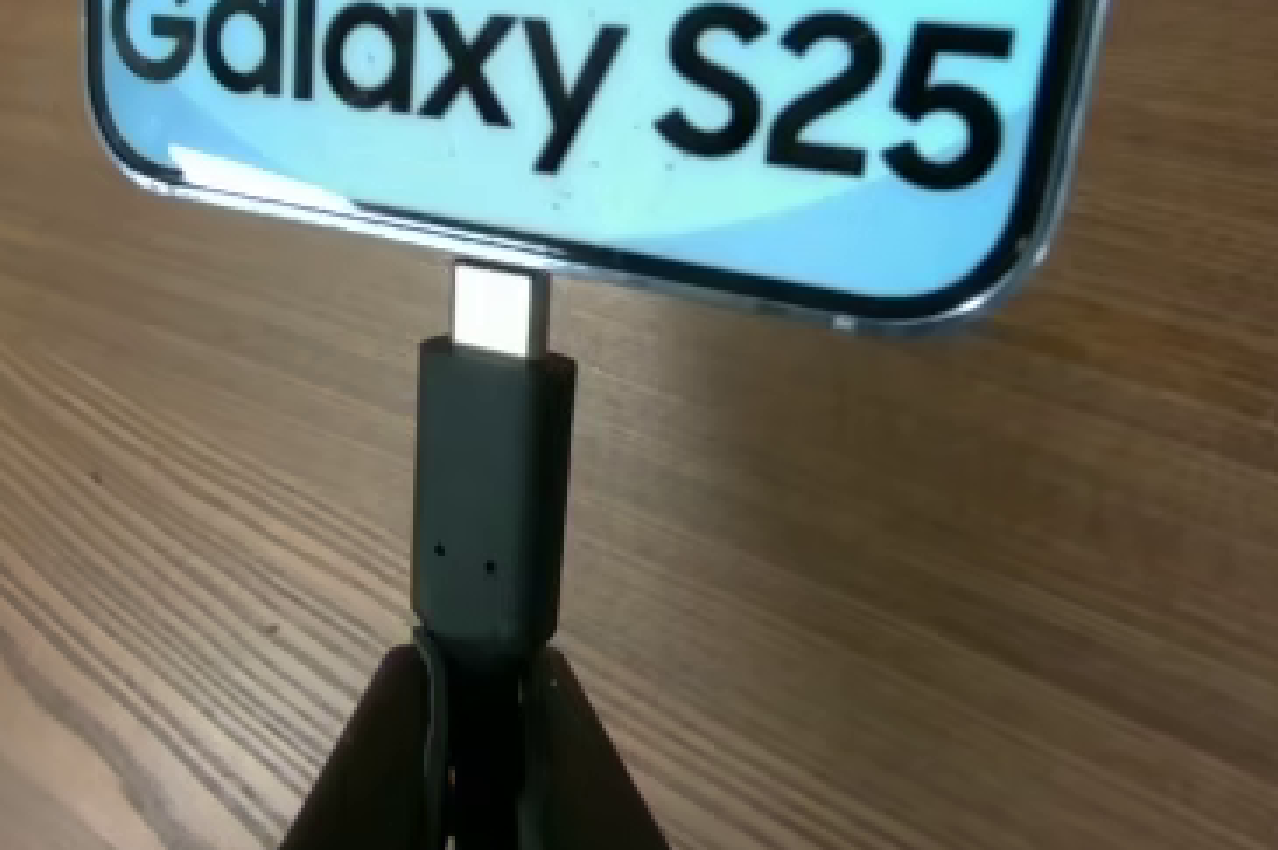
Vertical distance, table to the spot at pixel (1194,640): 0.0 cm.
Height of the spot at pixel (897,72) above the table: 25.0 cm.
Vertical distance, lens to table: 31.3 cm.
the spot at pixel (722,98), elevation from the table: 25.0 cm.
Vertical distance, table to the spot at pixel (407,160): 25.0 cm.
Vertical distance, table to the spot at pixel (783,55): 25.1 cm.
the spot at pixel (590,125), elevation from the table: 25.0 cm.
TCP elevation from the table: 22.6 cm.
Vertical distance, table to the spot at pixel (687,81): 25.0 cm.
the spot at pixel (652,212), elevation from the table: 24.8 cm.
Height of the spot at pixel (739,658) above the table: 0.0 cm.
